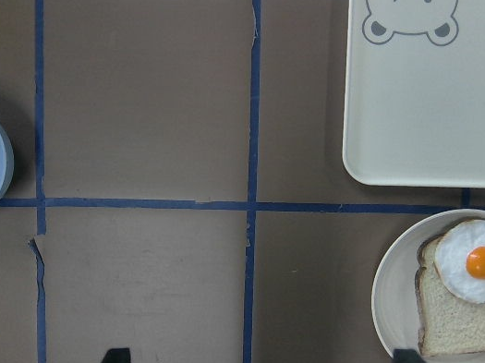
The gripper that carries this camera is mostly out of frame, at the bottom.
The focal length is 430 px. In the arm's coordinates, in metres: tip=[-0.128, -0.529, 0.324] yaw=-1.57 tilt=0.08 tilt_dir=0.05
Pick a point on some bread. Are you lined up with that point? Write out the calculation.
Bread: at (457, 326)
Spot straight below the gripper: (240, 247)
Gap right in the image ≈ 0.238 m
Gap up in the image ≈ -0.090 m
Image right, in the arm's axes = (cos(yaw), sin(yaw)) = (cos(-1.57), sin(-1.57)) = (0.001, -1.000)
Image up, in the arm's axes = (-sin(yaw), cos(yaw)) = (1.000, 0.001)
Move = gap right · image right + gap up · image up = 0.238 · (0.001, -1.000) + (-0.090) · (1.000, 0.001) = (-0.090, -0.238) m
New position = tip + move = (-0.128, -0.529) + (-0.090, -0.238) = (-0.218, -0.767) m
Distance to move = √((-0.090)² + (-0.238)²) = 0.254 m
Lined up (within 0.02 m)? 0.254 ≥ 0.02, so no
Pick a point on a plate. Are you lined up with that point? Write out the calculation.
Plate: at (395, 319)
Spot straight below the gripper: (240, 247)
Gap right in the image ≈ 0.175 m
Gap up in the image ≈ -0.084 m
Image right, in the arm's axes = (cos(yaw), sin(yaw)) = (cos(-1.57), sin(-1.57)) = (0.001, -1.000)
Image up, in the arm's axes = (-sin(yaw), cos(yaw)) = (1.000, 0.001)
Move = gap right · image right + gap up · image up = 0.175 · (0.001, -1.000) + (-0.084) · (1.000, 0.001) = (-0.084, -0.175) m
New position = tip + move = (-0.128, -0.529) + (-0.084, -0.175) = (-0.212, -0.704) m
Distance to move = √((-0.084)² + (-0.175)²) = 0.194 m
Lined up (within 0.02 m)? 0.194 ≥ 0.02, so no
